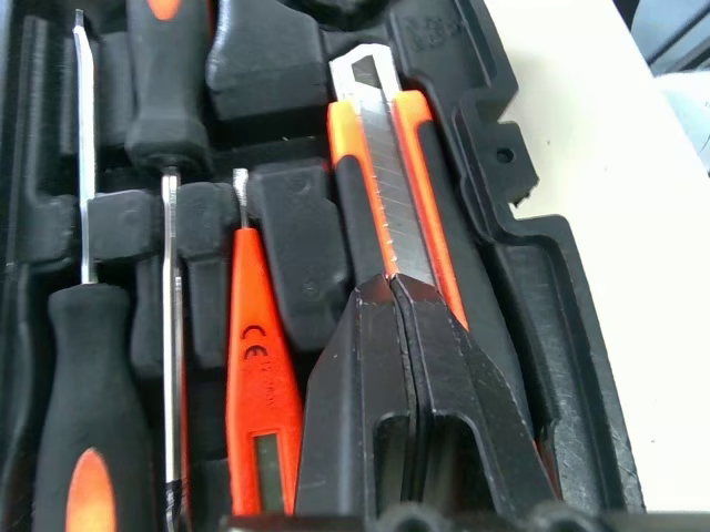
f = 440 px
The distance from the camera to the slim orange tester near (x=260, y=388) is 100 mm.
The spot at pixel (x=381, y=345) lies at roughly 68 mm from the camera.
The vector from the spot at pixel (x=193, y=275) to the slim orange tester near (x=260, y=388) has a length of 34 mm.
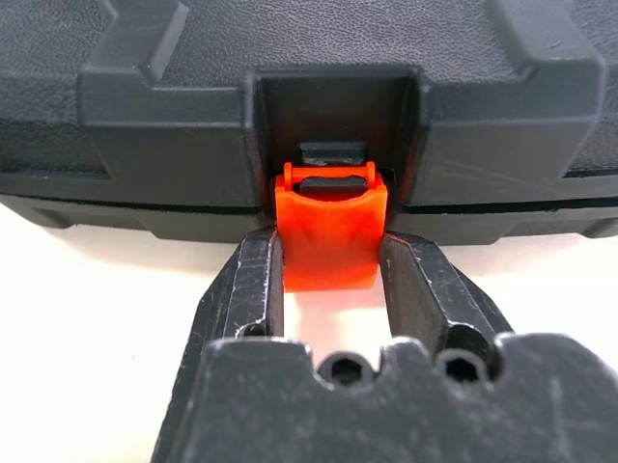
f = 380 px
The distance from the camera to the spot at pixel (x=444, y=42) is 80 mm.
The small orange latch near (x=327, y=232) lies at roughly 95 mm from the camera.
The vector from the small orange latch near (x=327, y=232) to the spot at pixel (x=321, y=33) has a length of 45 mm.
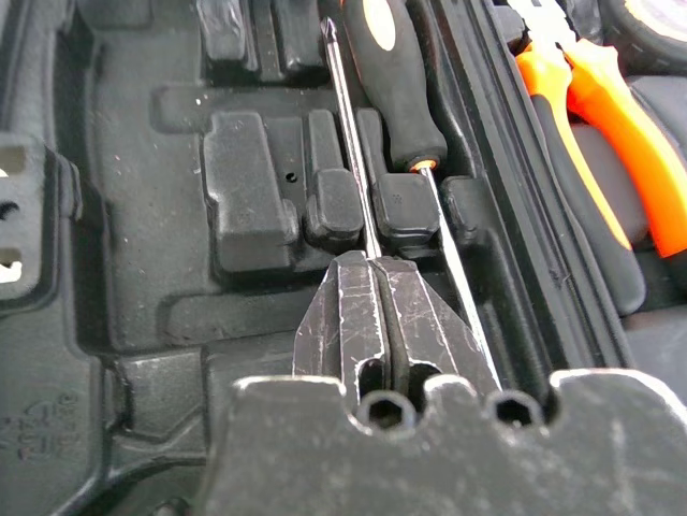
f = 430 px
The distance from the camera to the screwdriver near (x=399, y=81) is 142 mm.
The spot at pixel (x=565, y=364) lies at roughly 112 mm from the camera.
The vector from the screwdriver near (x=399, y=81) to the spot at pixel (x=565, y=364) has a length of 100 mm.
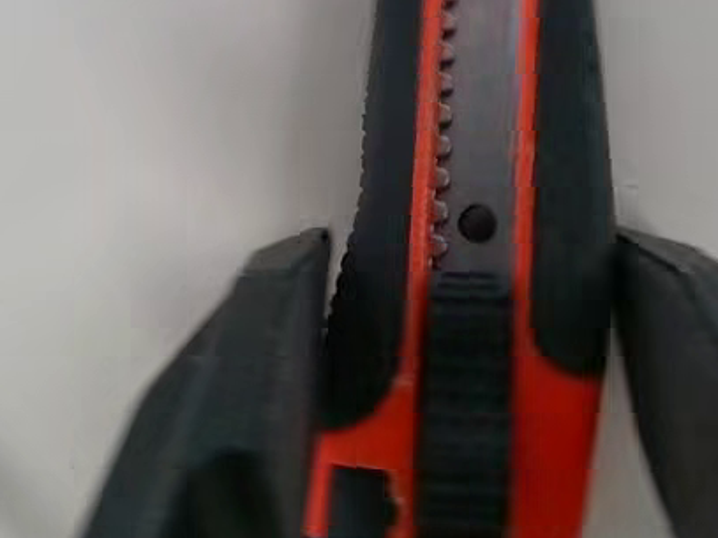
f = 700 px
The distance from the camera to the spot at pixel (x=25, y=307) is 115 mm.
The spot at pixel (x=193, y=134) lies at roughly 108 mm from the camera.
The vector from the knife near (x=486, y=143) to the spot at pixel (x=463, y=235) has a length of 13 mm.
